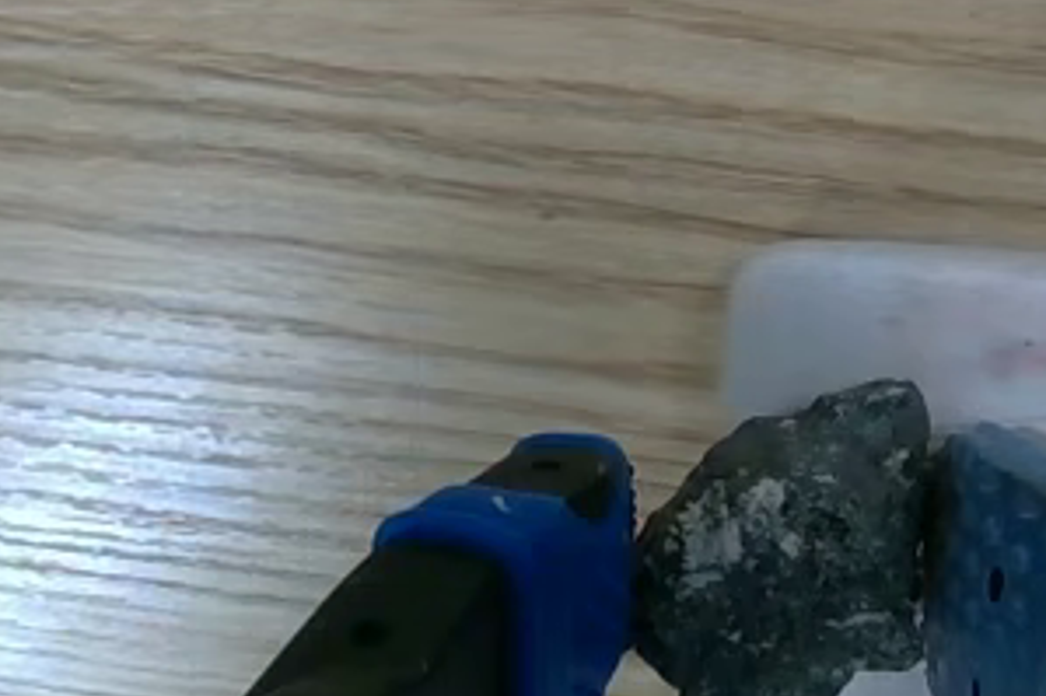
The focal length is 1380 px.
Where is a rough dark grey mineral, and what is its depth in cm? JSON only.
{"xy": [778, 585], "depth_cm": 13.0}
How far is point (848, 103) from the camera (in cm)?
12.2
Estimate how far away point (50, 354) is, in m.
0.151
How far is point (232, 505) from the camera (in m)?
0.154
